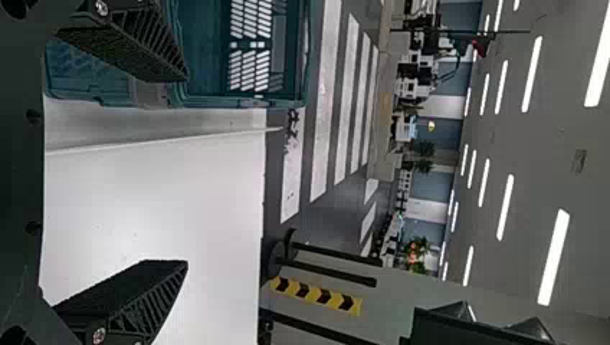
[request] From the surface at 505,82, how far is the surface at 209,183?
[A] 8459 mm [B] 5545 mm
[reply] [A] 8459 mm
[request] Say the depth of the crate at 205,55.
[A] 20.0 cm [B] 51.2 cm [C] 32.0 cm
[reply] [B] 51.2 cm
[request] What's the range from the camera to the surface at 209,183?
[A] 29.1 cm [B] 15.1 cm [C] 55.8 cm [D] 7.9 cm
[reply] [C] 55.8 cm
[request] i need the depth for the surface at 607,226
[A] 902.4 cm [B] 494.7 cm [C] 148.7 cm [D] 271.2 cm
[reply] [D] 271.2 cm
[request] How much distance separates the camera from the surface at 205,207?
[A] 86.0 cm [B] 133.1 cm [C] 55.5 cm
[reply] [C] 55.5 cm
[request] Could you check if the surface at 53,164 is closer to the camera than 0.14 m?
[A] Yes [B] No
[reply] [B] No
